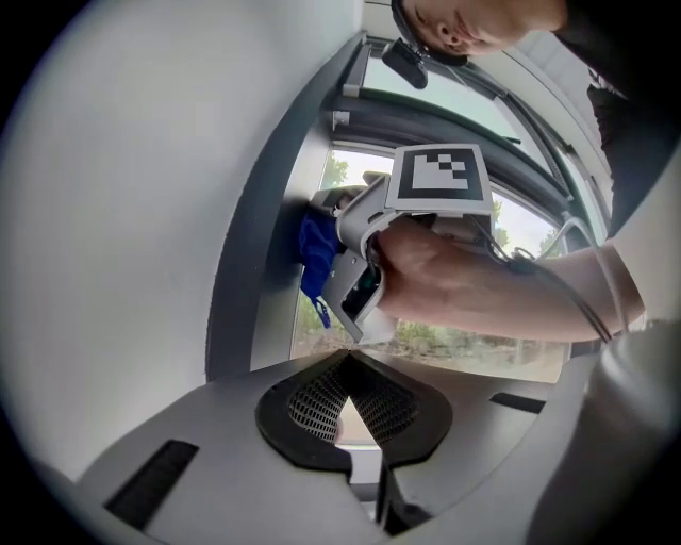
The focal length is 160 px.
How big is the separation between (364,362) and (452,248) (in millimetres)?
107

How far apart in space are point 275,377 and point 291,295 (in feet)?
0.48

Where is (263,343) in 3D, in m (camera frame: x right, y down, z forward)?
(-0.073, 0.066, 0.128)

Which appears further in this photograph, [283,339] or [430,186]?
[283,339]

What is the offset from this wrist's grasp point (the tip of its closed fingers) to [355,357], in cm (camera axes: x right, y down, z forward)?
(-0.2, -0.9, -3.5)

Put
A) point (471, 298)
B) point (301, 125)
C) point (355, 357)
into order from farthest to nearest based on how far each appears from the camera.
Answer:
point (301, 125)
point (471, 298)
point (355, 357)

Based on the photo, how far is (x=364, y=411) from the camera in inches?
2.72

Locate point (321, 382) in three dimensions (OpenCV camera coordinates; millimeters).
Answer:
(-10, 48, 59)

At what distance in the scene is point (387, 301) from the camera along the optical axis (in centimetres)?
13.0

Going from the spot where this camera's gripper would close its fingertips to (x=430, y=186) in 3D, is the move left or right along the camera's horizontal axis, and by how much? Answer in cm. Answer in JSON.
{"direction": "right", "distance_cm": 5.1}

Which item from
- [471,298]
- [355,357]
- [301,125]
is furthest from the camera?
[301,125]

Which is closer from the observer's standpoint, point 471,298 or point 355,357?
point 355,357

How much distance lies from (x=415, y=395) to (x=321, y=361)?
4.4cm

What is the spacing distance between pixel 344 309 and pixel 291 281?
3.50 inches

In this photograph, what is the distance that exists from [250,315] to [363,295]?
3.60 inches

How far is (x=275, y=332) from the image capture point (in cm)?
15.3

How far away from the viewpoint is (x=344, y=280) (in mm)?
131

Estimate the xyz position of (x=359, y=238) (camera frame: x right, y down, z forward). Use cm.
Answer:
(1.1, -2.3, 11.4)

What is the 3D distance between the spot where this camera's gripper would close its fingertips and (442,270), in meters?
0.09

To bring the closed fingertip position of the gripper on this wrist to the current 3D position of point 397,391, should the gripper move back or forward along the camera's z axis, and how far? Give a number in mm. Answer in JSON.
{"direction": "back", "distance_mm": 61}

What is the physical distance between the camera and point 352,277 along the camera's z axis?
4.95 inches

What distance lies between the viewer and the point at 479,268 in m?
0.10

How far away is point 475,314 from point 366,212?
0.384 feet

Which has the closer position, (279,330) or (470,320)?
(470,320)

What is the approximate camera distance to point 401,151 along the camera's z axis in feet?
0.36

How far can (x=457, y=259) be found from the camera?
4.28 inches

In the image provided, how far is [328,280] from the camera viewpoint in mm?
141
